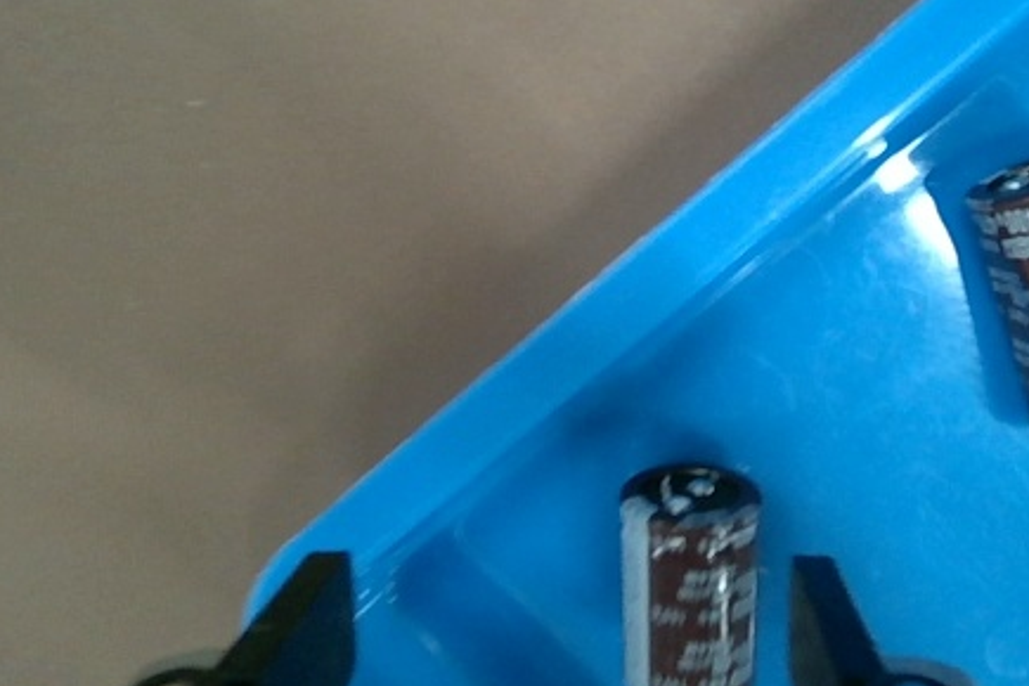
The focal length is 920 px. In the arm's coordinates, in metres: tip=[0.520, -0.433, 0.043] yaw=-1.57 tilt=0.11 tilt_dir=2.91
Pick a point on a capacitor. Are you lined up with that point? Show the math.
Capacitor: pixel (689, 585)
Spot straight below the gripper: (587, 501)
Error right in the picture ≈ 0.022 m
Error up in the picture ≈ -0.006 m
Picture right, in the arm's axes = (cos(yaw), sin(yaw)) = (cos(-1.57), sin(-1.57)) = (0.001, -1.000)
Picture up, in the arm's axes = (-sin(yaw), cos(yaw)) = (1.000, 0.001)
Move = error right × picture right + error up × picture up = 0.022 × (0.001, -1.000) + (-0.006) × (1.000, 0.001) = (-0.006, -0.022) m
Target = tip + move = (0.520, -0.433) + (-0.006, -0.022) = (0.514, -0.455) m
Length of the move = √((-0.006)² + (-0.022)²) = 0.023 m
Lined up (within 0.02 m)? 0.023 ≥ 0.02, so no
